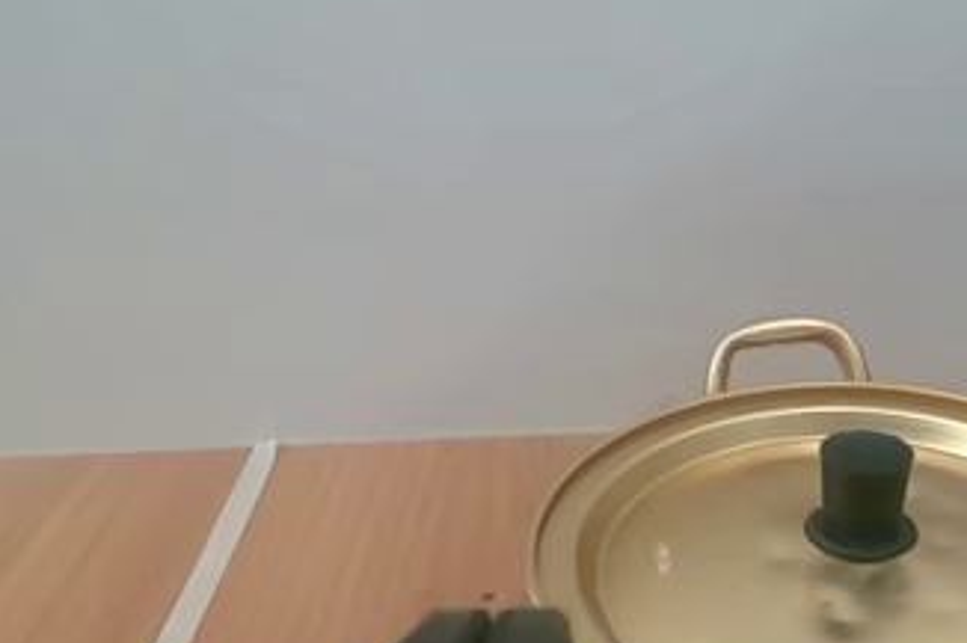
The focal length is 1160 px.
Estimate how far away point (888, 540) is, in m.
0.283
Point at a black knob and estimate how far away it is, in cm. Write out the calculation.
Position in the image: (858, 525)
Edge pixels: (860, 431), (860, 561)
Span in the image = 561 - 431 = 130 px
Physical span ~ 3.2 cm
Depth = focal length * physical span / span in the image = 1160 * 3.2 / 130 = 28.6 cm
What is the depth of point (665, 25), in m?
0.430
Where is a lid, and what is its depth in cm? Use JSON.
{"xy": [820, 585], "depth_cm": 27.5}
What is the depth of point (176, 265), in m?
0.466
